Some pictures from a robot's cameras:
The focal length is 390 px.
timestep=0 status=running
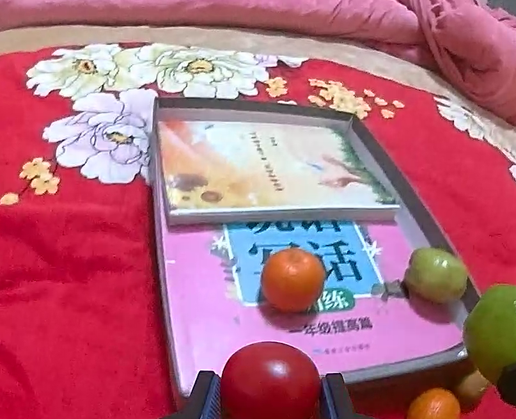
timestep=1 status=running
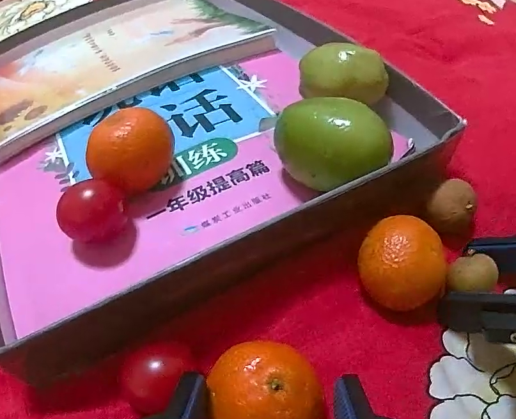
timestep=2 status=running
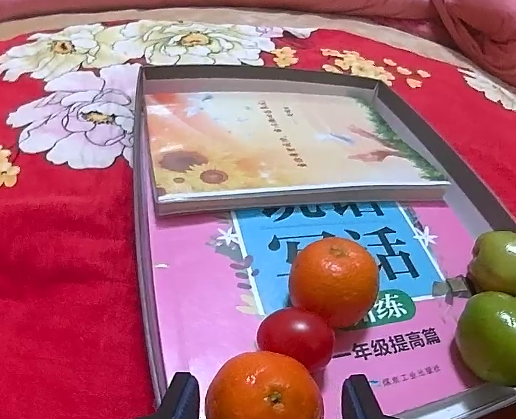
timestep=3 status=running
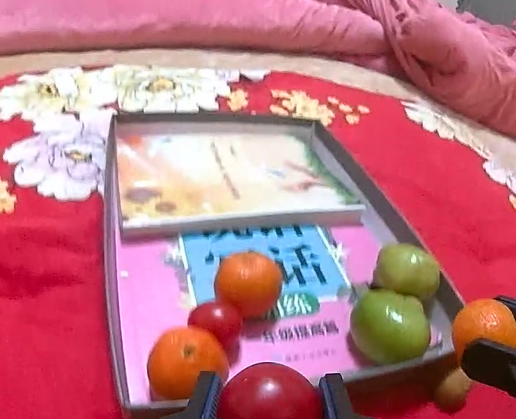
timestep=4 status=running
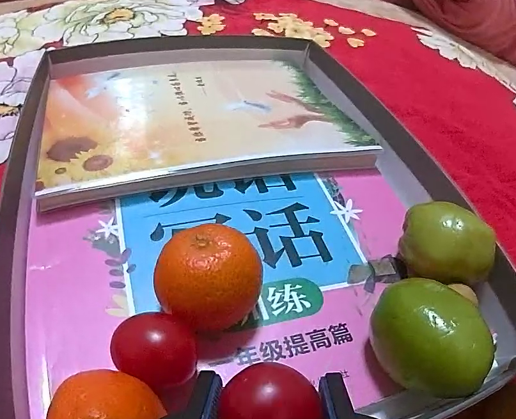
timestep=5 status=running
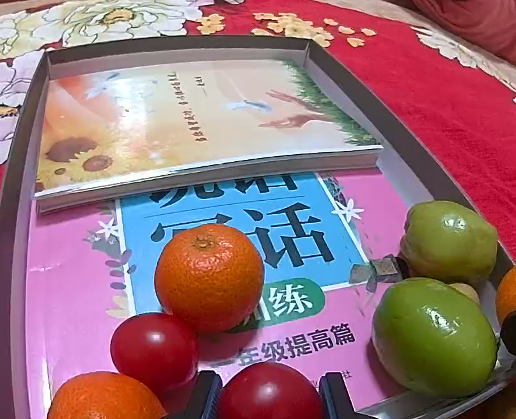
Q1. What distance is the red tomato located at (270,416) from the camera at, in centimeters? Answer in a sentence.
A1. The estimated depth of the red tomato located at (270,416) from the camera is 9.2 cm.

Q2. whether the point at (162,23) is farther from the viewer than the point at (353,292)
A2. Yep

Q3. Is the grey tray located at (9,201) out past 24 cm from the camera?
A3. Nope

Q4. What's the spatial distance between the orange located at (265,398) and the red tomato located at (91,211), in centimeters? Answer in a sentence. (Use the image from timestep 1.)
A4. From the orange located at (265,398) to the red tomato located at (91,211) it is 9.7 cm.

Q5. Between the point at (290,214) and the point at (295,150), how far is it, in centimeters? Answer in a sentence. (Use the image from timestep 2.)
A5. Taking depth into account, the point at (295,150) and the point at (290,214) are 6.0 cm apart.

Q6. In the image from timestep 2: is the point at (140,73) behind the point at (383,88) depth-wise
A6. Nope

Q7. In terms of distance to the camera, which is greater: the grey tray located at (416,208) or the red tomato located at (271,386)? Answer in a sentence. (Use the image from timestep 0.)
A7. Checking the grey tray located at (416,208) against the red tomato located at (271,386), the farther from the camera turns out to be the grey tray.

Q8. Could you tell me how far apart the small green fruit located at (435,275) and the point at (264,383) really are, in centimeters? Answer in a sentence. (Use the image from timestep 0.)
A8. The distance from the small green fruit located at (435,275) to the point at (264,383) is 20.4 cm.

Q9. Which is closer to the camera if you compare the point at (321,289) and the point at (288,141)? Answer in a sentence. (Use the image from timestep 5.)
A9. Depth-wise, of the point at (321,289) and the point at (288,141), the nearer is the point at (321,289).

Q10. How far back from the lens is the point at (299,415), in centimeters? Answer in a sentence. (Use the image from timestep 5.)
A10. The depth at the point at (299,415) is 9.4 cm.

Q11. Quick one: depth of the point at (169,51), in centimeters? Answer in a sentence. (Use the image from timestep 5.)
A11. Measured from the camera, the point at (169,51) is 29.2 cm away.

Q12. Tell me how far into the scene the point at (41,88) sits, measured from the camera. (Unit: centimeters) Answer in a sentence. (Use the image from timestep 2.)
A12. The point at (41,88) has a depth from the camera of 30.1 cm.

